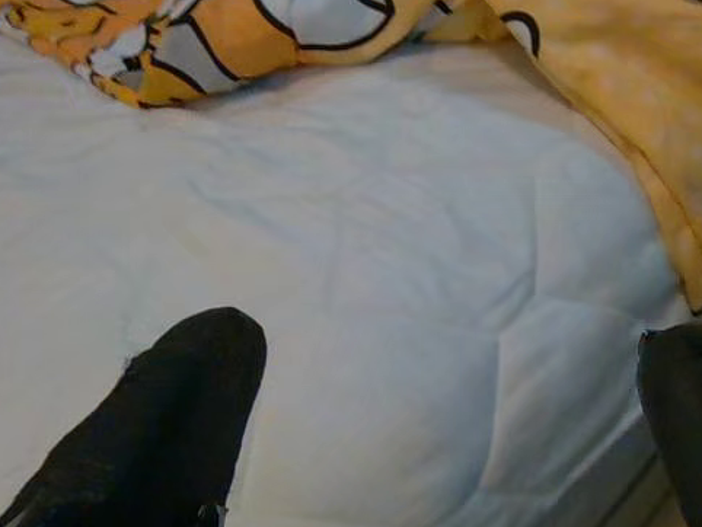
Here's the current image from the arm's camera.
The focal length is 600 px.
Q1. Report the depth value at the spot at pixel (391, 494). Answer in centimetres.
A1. 28.3 cm

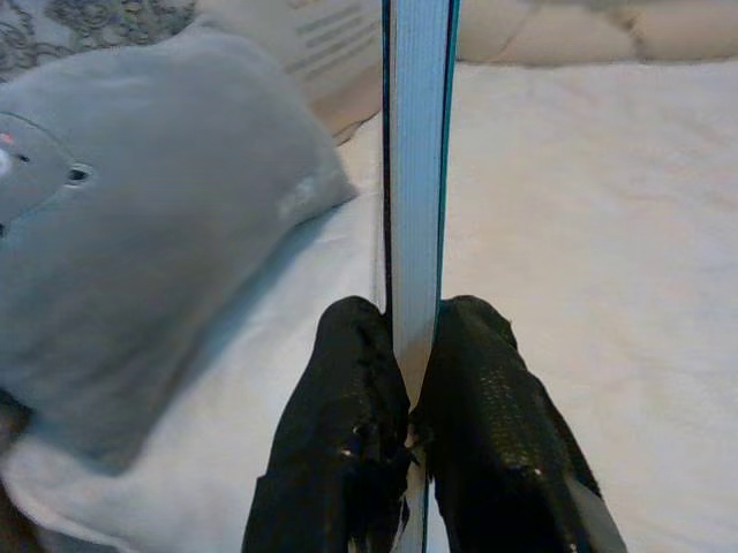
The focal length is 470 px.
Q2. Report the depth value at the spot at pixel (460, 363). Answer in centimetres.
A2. 7.1 cm

